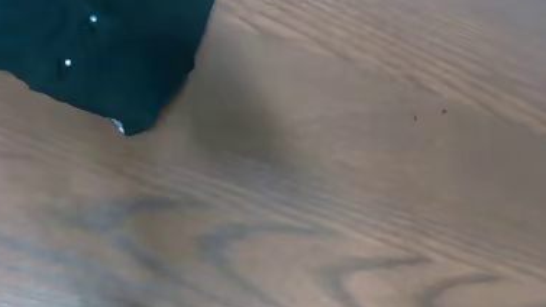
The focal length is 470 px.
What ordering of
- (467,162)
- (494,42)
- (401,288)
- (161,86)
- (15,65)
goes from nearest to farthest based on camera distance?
(15,65), (161,86), (401,288), (467,162), (494,42)

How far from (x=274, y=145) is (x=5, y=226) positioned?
23.1cm

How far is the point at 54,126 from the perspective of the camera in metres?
0.39

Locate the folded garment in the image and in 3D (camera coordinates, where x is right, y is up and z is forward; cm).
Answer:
[74,18], at (-14.7, 10.0, 35.0)

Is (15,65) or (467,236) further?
(467,236)

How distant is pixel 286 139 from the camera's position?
443mm

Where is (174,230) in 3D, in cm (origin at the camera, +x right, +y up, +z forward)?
(-8.2, -6.4, 38.6)

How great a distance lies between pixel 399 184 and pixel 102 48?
0.967ft

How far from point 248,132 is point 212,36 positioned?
3.98 inches

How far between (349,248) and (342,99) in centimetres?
14.9

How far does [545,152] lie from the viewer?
1.743 feet

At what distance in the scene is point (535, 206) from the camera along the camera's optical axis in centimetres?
50.3

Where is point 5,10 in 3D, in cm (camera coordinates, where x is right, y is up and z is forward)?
(-19.0, 10.1, 33.3)

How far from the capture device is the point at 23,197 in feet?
1.18

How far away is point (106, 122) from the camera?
399 mm

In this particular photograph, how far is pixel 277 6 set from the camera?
48.9cm

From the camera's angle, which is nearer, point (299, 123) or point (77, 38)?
point (77, 38)

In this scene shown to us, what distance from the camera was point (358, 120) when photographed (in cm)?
47.3
